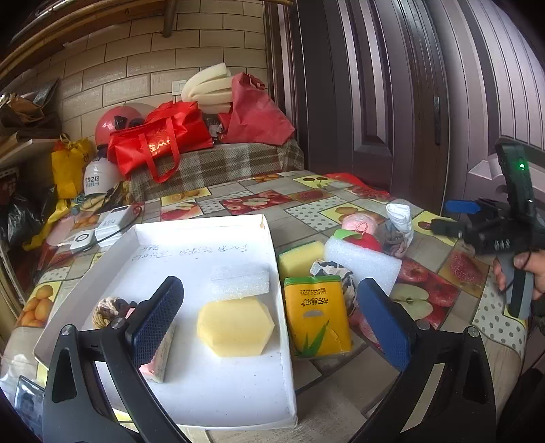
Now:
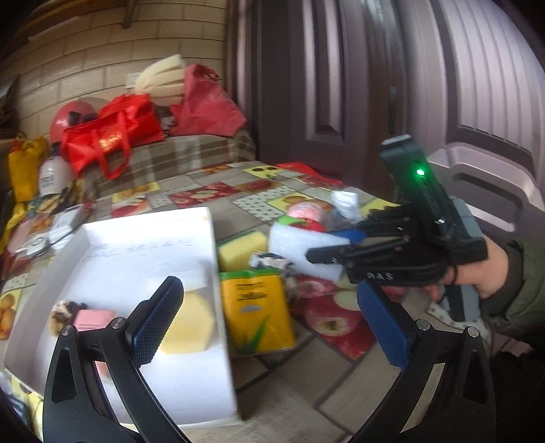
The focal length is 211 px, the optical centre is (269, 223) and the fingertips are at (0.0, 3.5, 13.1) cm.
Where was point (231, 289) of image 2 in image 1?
[294, 294]
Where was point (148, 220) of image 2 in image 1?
[201, 225]
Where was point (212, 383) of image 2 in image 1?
[266, 386]
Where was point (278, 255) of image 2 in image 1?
[339, 264]
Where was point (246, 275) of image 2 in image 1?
[309, 281]
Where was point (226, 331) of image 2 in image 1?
[287, 335]
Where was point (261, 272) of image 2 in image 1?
[324, 279]
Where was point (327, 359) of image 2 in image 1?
[379, 366]
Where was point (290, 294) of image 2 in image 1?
[349, 302]
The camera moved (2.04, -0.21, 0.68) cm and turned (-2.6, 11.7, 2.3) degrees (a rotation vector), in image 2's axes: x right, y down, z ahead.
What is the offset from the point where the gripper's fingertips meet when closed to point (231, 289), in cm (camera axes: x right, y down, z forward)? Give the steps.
In image 1: (294, 294)
Lens distortion: too large to triangulate
Estimated depth: about 16.4 cm
Right of the camera: about -3.1 cm
Down from the camera: about 5.4 cm
From the fingertips = (right, down, depth) - fingertips = (-3.1, 5.4, 16.4) - (0.0, 3.5, 13.1) = (-3.1, 1.9, 3.3) cm
Between the fingers? no
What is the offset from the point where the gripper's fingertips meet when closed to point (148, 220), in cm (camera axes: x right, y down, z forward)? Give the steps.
In image 1: (201, 225)
Lens distortion: too large to triangulate
Estimated depth: about 29.8 cm
Right of the camera: about -19.5 cm
Down from the camera: about -0.4 cm
From the fingertips = (right, down, depth) - fingertips = (-19.5, -0.4, 29.8) - (0.0, 3.5, 13.1) = (-19.5, -3.9, 16.7) cm
Between the fingers? no
